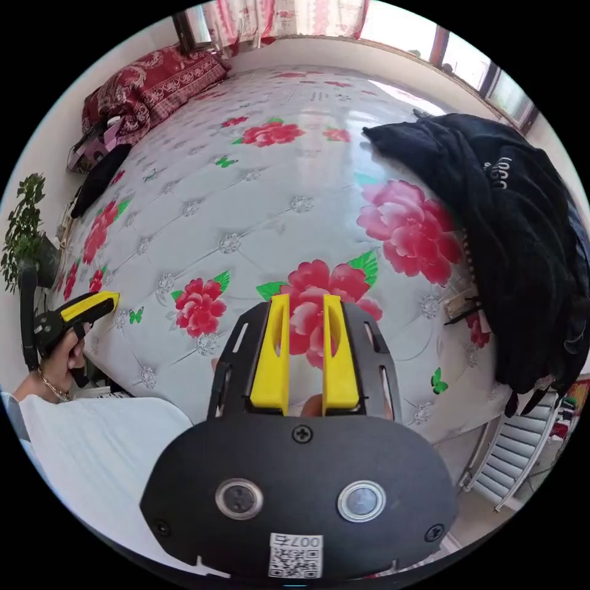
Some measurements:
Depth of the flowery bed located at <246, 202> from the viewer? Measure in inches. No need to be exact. 9 inches
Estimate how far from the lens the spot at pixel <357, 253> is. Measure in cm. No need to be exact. 21 centimetres
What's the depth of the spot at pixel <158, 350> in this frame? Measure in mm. 197 millimetres
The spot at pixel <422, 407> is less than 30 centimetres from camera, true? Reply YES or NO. YES
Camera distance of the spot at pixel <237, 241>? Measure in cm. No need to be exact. 22 centimetres
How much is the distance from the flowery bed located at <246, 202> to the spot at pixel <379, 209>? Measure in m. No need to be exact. 0.21 metres
